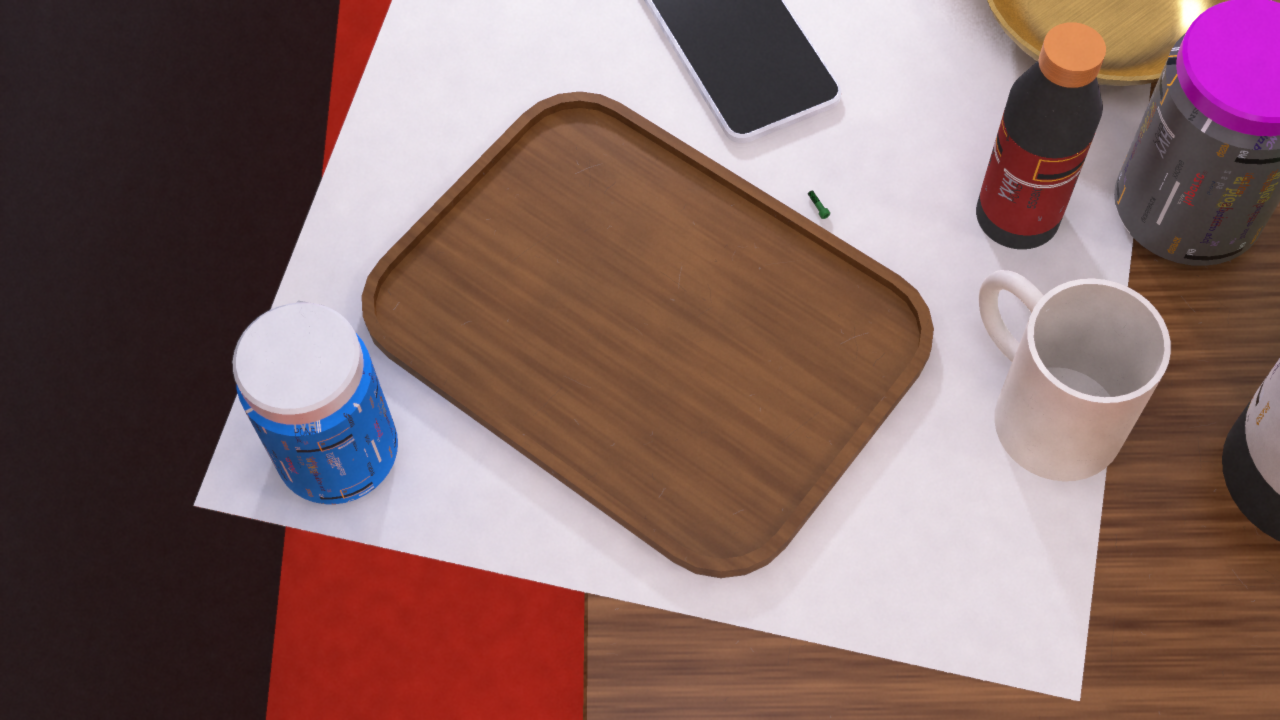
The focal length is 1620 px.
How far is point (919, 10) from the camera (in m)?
0.995
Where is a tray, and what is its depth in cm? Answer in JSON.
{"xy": [650, 330], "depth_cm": 89.1}
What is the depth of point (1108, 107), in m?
0.958
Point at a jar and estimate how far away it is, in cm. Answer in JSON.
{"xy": [315, 402], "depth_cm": 75.5}
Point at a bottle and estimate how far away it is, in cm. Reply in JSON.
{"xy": [1043, 140], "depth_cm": 82.3}
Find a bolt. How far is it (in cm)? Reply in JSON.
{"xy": [819, 205], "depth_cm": 92.4}
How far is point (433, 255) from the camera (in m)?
0.917
